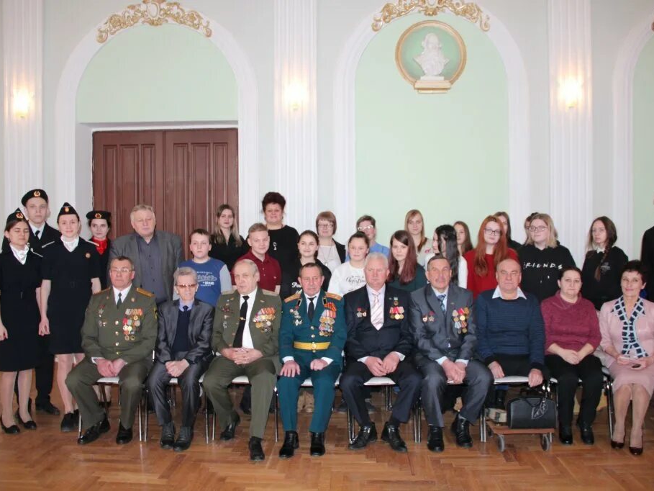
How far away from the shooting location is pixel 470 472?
11.1ft

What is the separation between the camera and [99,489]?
10.6ft

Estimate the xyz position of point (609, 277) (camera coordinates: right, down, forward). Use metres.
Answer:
(2.20, 0.25, 4.55)

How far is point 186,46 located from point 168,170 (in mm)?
1341

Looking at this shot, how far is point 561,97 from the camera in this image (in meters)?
5.91

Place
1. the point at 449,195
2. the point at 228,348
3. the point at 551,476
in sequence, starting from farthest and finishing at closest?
the point at 449,195, the point at 228,348, the point at 551,476

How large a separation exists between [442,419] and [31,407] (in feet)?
10.7

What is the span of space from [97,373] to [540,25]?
5.27 meters

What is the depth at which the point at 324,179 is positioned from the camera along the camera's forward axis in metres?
6.14

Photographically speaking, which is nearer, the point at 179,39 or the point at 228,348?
the point at 228,348

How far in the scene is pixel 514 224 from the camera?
6.06m

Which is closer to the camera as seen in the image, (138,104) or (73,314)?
(73,314)

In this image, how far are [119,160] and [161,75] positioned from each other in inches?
42.1

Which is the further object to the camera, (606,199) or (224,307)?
(606,199)

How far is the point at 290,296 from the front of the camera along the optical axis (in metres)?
4.32

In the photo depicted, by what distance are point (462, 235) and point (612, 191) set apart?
5.63 ft

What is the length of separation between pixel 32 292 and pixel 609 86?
5.66 metres

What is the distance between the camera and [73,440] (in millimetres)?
3993

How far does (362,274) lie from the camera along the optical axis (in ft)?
14.7

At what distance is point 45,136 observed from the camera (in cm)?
643

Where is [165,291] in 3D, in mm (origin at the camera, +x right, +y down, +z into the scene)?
(-1275, 360, 4640)

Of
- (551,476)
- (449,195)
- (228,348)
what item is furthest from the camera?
(449,195)

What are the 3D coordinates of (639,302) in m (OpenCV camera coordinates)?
(2.18, 0.40, 4.06)
